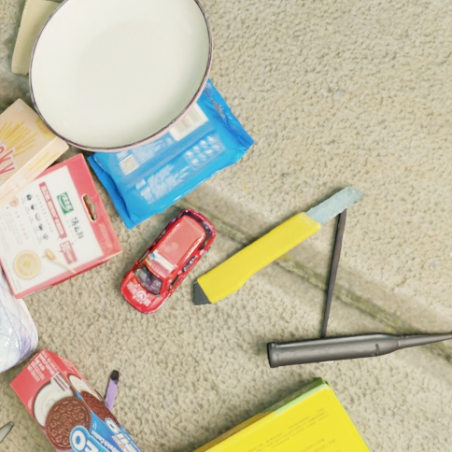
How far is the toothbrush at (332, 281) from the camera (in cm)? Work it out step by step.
Edges: (343, 211), (322, 338)
True span across the view ≈ 13.1 cm
Span in pixels = √((343 - 322)² + (338 - 211)²) = 129 px
Focal length ≈ 860 px
Distance from the camera = focal length × true span / span in pixels = 860 × 13.1 / 129 = 87.3 cm
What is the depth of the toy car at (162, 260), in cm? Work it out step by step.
Edges: (206, 217), (130, 305)
True span across the view ≈ 11.9 cm
Span in pixels = √((206 - 130)² + (305 - 217)²) = 116 px
Distance from the camera = focal length × true span / span in pixels = 860 × 11.9 / 116 = 88.2 cm
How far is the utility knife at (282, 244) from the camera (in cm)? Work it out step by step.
Edges: (193, 299), (359, 191)
True span across the view ≈ 20.2 cm
Span in pixels = √((359 - 193)² + (299 - 191)²) = 198 px
Distance from the camera = focal length × true span / span in pixels = 860 × 20.2 / 198 = 87.7 cm
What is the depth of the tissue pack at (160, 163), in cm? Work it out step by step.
Edges: (108, 195), (234, 116)
True span across the view ≈ 15.2 cm
Span in pixels = √((234 - 108)² + (195 - 116)²) = 149 px
Distance from the camera = focal length × true span / span in pixels = 860 × 15.2 / 149 = 87.7 cm
